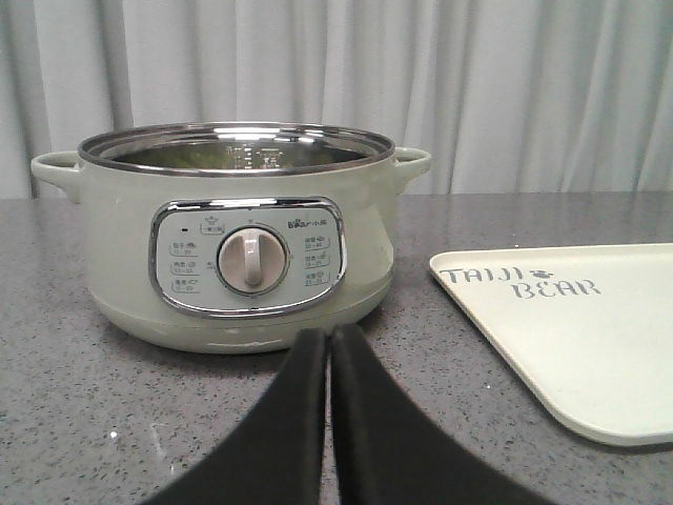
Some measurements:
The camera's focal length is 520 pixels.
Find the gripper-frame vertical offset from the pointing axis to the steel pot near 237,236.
4.2cm down
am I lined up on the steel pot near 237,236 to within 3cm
no
